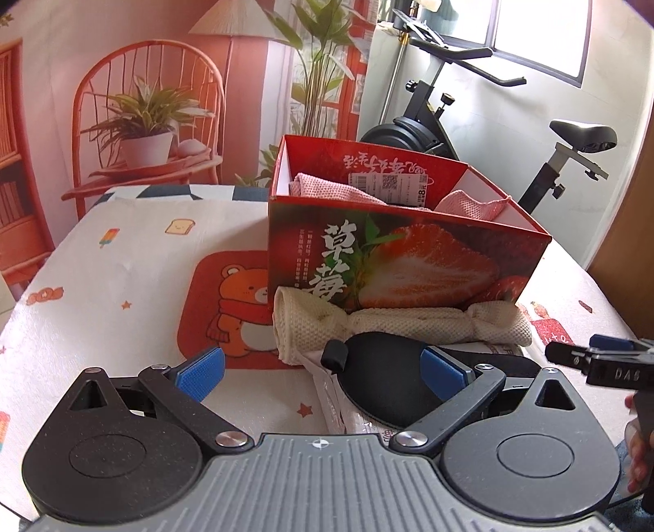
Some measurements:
> Which has the larger distance to the camera, the spot at (426, 178) or the spot at (444, 433)?
the spot at (426, 178)
> between the spot at (380, 223) and the spot at (359, 176) which is further from camera
the spot at (359, 176)
> Could you check if the spot at (85, 261) is closer to the camera than 20cm?
no
> Which one's nearer, the spot at (183, 98) or the spot at (190, 355)?
the spot at (190, 355)
